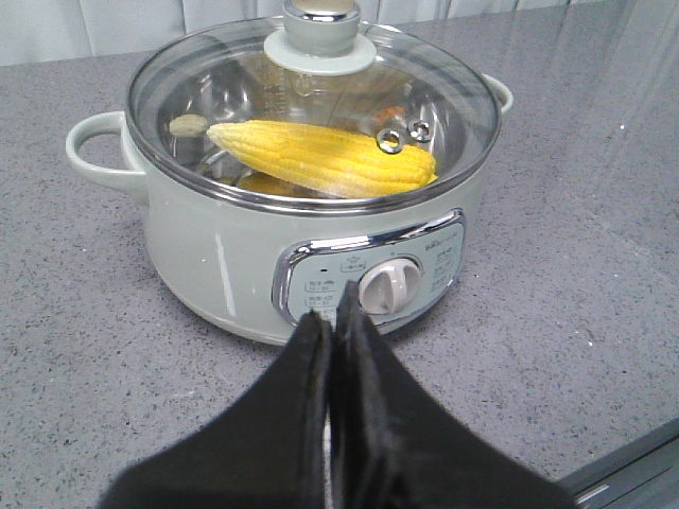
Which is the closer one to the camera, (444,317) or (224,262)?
(224,262)

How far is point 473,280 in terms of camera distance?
16.43 inches

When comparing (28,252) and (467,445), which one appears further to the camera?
(28,252)

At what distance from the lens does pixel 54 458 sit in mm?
295

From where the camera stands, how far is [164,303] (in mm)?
379

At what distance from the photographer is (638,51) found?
2.589 feet

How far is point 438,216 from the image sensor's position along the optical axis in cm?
29.0

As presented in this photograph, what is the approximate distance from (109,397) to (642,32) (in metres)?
0.921

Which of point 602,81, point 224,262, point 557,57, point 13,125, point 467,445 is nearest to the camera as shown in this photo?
point 467,445

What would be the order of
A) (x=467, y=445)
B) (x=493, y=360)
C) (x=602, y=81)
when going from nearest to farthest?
(x=467, y=445)
(x=493, y=360)
(x=602, y=81)

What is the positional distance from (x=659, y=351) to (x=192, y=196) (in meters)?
0.341

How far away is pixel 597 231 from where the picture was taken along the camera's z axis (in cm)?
47.1

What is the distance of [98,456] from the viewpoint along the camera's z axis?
29.7 cm

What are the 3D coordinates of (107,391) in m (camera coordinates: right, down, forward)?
(-0.145, 0.100, 0.326)

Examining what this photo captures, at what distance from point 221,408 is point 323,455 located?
260 millimetres

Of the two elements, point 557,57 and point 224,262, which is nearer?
point 224,262

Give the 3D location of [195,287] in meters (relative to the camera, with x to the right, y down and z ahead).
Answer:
(-0.089, 0.035, 0.320)

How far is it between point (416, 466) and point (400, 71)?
0.382 meters

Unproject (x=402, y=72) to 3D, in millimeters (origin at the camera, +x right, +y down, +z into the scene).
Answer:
(49, -124, 408)

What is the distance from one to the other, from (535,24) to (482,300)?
613mm

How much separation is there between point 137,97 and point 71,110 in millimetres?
285

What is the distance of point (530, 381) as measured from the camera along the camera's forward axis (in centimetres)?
35.3

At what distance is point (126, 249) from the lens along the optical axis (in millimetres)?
416
